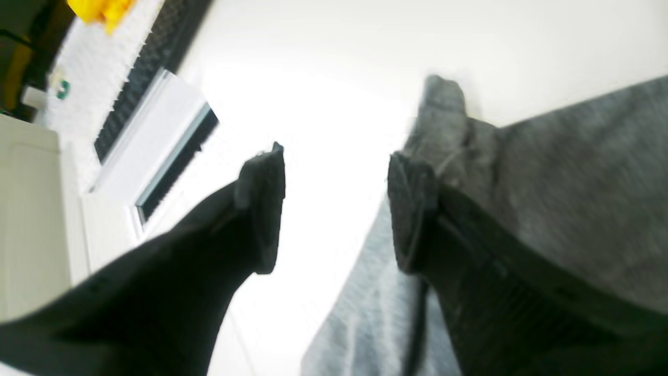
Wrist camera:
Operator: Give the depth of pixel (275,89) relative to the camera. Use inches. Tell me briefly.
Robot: It's 12.5 inches away.
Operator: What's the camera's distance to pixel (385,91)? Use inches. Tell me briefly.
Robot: It's about 9.2 inches away.
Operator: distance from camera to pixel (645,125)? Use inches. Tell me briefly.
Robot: Roughly 5.6 inches.
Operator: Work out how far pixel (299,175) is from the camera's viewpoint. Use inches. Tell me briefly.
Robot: Roughly 10.4 inches.
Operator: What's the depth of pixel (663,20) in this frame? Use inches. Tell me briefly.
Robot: That's 5.8 inches.
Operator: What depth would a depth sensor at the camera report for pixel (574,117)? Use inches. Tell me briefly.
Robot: About 6.3 inches.
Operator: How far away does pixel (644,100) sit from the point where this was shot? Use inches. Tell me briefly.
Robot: It's 5.7 inches away.
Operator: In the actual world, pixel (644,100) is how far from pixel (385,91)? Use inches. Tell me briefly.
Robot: About 6.1 inches.
